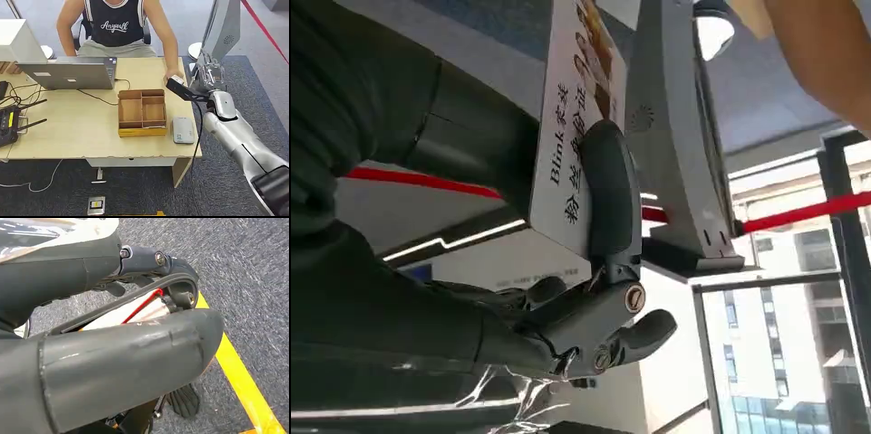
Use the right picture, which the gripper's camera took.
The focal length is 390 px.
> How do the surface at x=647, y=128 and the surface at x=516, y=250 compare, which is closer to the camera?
the surface at x=647, y=128
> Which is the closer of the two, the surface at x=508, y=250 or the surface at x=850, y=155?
the surface at x=850, y=155
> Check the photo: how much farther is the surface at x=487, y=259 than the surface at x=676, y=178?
10.8ft
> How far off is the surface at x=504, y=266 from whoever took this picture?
13.9ft
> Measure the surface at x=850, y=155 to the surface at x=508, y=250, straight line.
11.0ft
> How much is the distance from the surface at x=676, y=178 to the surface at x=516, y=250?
10.4ft
